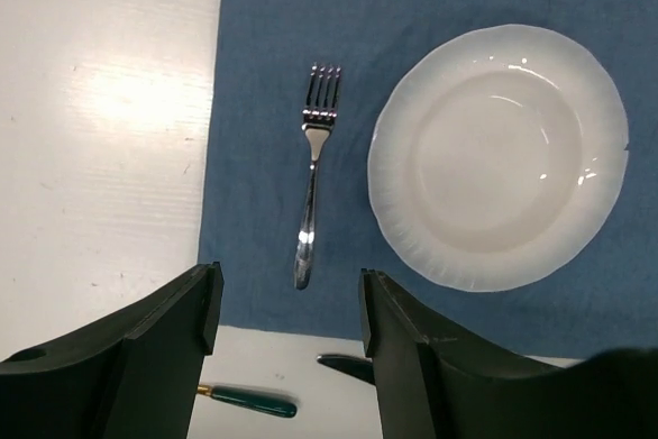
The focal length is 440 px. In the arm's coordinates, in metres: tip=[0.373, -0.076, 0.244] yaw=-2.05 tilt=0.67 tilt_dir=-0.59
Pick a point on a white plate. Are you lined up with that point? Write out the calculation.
White plate: at (499, 156)
Spot straight below the gripper: (276, 187)
Offset right in the image ≈ 0.186 m
Offset up in the image ≈ 0.028 m
Image right, in the arm's axes = (cos(yaw), sin(yaw)) = (cos(-2.05), sin(-2.05)) = (-0.461, -0.887)
Image up, in the arm's axes = (-sin(yaw), cos(yaw)) = (0.887, -0.461)
Move = offset right × image right + offset up × image up = 0.186 × (-0.461, -0.887) + 0.028 × (0.887, -0.461) = (-0.061, -0.178) m
Target = tip + move = (0.373, -0.076) + (-0.061, -0.178) = (0.312, -0.254) m
Length of the move = √((-0.061)² + (-0.178)²) = 0.188 m
Lined up (within 0.02 m)? 0.188 ≥ 0.02, so no
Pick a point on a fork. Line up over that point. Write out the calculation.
Fork: at (321, 100)
Spot straight below the gripper: (276, 187)
Offset right in the image ≈ 0.036 m
Offset up in the image ≈ 0.072 m
Image right, in the arm's axes = (cos(yaw), sin(yaw)) = (cos(-2.05), sin(-2.05)) = (-0.461, -0.887)
Image up, in the arm's axes = (-sin(yaw), cos(yaw)) = (0.887, -0.461)
Move = offset right × image right + offset up × image up = 0.036 × (-0.461, -0.887) + 0.072 × (0.887, -0.461) = (0.047, -0.065) m
Target = tip + move = (0.373, -0.076) + (0.047, -0.065) = (0.420, -0.141) m
Length of the move = √(0.047² + (-0.065)²) = 0.080 m
Lined up before the move (within 0.02 m)? 0.080 ≥ 0.02, so no
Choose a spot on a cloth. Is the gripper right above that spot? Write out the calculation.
Cloth: at (368, 15)
Spot straight below the gripper: (276, 187)
Offset right in the image ≈ 0.070 m
Offset up in the image ≈ 0.136 m
Image right, in the arm's axes = (cos(yaw), sin(yaw)) = (cos(-2.05), sin(-2.05)) = (-0.461, -0.887)
Image up, in the arm's axes = (-sin(yaw), cos(yaw)) = (0.887, -0.461)
Move = offset right × image right + offset up × image up = 0.070 × (-0.461, -0.887) + 0.136 × (0.887, -0.461) = (0.088, -0.125) m
Target = tip + move = (0.373, -0.076) + (0.088, -0.125) = (0.461, -0.201) m
Length of the move = √(0.088² + (-0.125)²) = 0.153 m
Lined up (within 0.02 m)? 0.153 ≥ 0.02, so no
